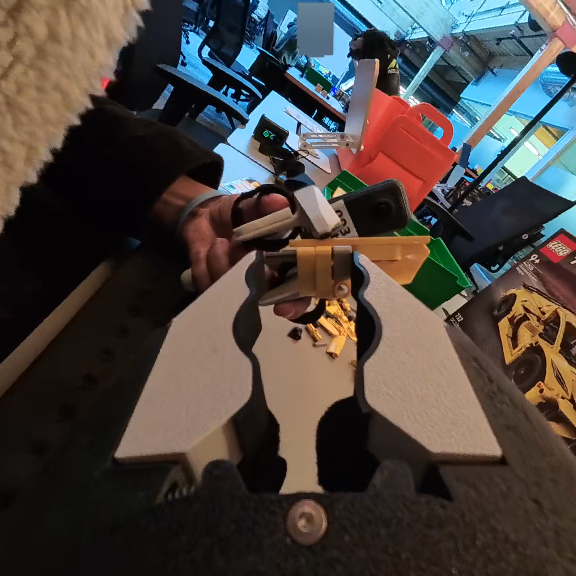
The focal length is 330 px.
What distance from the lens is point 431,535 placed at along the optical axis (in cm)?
4.6

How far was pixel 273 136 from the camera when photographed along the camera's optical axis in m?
0.858

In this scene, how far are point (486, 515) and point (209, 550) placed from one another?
1.69 inches

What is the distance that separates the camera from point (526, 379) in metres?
0.477

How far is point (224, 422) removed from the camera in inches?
2.69

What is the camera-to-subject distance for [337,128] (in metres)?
2.934

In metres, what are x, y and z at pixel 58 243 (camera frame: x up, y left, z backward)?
(0.036, 0.186, -0.291)

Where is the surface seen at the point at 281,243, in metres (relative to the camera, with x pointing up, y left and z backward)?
(0.028, 0.003, -0.214)

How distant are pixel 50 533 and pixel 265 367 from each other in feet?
0.876

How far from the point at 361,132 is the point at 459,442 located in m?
0.982

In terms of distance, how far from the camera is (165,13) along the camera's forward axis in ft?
3.330

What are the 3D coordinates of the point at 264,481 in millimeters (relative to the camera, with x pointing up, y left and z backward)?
(-137, 15, -236)

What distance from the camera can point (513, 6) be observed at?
473.0 centimetres

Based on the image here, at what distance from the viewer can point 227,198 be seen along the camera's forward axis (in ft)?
0.849

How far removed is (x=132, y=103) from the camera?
1004 millimetres
